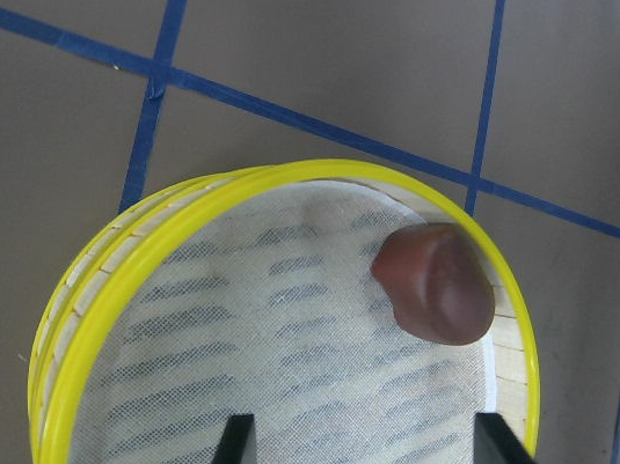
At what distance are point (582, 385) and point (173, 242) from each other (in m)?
0.435

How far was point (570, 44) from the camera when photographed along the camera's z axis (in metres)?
0.464

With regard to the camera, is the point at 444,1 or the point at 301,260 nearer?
the point at 301,260

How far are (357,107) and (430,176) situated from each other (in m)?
0.077

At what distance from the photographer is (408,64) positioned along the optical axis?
0.379 m

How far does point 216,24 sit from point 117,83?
68 millimetres

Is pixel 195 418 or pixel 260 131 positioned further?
pixel 260 131

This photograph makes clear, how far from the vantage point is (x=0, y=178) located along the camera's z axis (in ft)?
0.855

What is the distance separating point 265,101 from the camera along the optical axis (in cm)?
32.7

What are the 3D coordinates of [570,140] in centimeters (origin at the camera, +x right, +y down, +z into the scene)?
(22.8, -8.0, 46.5)

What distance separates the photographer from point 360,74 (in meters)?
0.360

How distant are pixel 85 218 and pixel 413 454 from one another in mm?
207

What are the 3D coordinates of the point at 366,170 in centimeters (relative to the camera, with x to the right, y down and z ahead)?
(2.3, -2.5, 21.9)

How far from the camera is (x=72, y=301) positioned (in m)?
0.207

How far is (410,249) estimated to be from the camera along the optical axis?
0.240 metres

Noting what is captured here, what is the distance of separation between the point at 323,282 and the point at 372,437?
0.268 feet

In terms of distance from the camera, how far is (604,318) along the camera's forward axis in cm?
48.9

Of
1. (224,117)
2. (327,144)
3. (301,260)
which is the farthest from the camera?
(327,144)

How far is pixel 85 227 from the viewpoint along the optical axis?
27.8 cm

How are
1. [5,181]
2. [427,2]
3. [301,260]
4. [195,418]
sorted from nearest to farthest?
[195,418] → [301,260] → [5,181] → [427,2]

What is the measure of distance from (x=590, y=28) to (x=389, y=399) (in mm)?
403

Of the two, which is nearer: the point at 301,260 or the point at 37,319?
the point at 301,260

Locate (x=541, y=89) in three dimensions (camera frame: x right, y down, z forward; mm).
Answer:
(194, -119, 446)
